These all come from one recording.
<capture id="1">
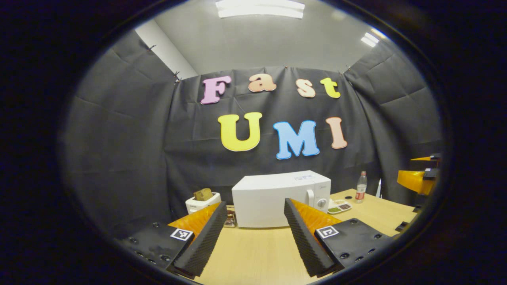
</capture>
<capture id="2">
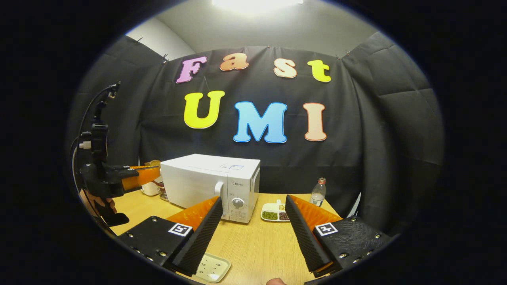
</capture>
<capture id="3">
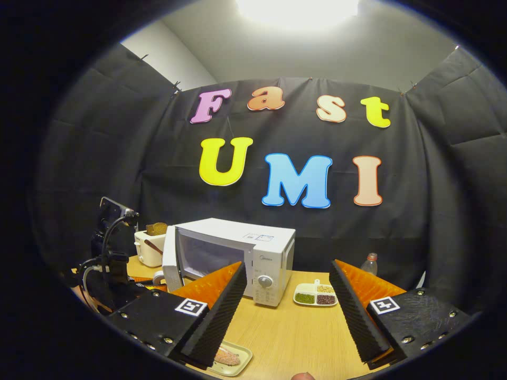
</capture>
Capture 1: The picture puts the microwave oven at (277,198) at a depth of 19 inches.
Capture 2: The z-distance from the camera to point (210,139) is 33 inches.
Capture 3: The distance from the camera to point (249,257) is 17 inches.
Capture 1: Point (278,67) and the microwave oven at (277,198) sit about 55 inches from each other.
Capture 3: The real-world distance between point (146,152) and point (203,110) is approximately 21 inches.
